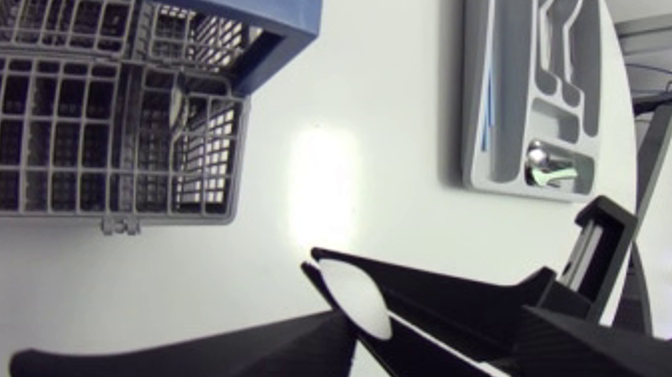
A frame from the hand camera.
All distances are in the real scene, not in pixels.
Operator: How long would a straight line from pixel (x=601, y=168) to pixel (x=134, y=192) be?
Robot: 71.8 centimeters
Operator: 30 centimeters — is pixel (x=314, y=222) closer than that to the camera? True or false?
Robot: false
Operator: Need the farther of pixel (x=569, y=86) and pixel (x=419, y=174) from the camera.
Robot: pixel (x=569, y=86)
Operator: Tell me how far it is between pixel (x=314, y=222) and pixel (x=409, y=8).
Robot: 24.3 centimeters
